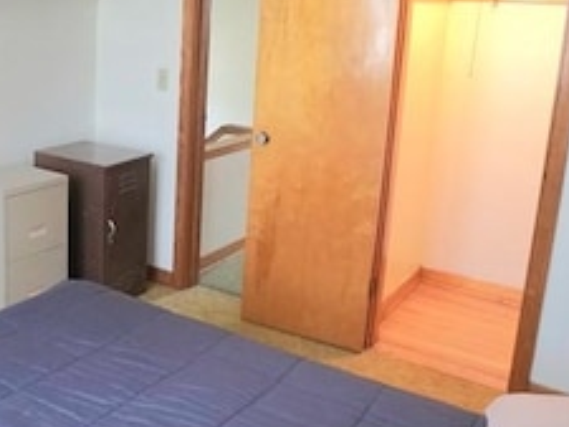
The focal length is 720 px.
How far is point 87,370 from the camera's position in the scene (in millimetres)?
1842

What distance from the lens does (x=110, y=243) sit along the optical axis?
3.40 m

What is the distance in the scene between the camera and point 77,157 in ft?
11.1

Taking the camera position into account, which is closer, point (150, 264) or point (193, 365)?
point (193, 365)

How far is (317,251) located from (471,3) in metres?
1.59

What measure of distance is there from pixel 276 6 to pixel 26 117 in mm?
1344

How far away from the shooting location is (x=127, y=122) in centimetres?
372

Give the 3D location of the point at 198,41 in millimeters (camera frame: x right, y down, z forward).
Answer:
(-427, -839, 3411)

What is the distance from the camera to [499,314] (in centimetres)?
396

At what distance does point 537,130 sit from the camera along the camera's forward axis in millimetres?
3898

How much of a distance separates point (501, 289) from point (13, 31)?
9.45 feet

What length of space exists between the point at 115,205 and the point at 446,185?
1.87m

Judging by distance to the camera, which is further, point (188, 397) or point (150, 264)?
point (150, 264)

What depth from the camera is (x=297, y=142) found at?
3.22 meters

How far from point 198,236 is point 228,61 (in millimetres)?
1303

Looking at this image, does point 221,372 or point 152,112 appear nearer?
point 221,372

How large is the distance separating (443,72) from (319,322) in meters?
1.50

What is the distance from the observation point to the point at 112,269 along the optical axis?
11.4 feet

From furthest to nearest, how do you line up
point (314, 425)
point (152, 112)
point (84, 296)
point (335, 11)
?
point (152, 112)
point (335, 11)
point (84, 296)
point (314, 425)

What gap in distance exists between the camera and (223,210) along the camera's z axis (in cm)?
423

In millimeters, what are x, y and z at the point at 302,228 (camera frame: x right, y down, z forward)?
(58, 60, 3311)

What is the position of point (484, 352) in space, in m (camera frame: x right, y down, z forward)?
(0.86, 0.61, 3.51)

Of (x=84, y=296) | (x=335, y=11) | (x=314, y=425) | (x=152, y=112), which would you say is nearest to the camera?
(x=314, y=425)
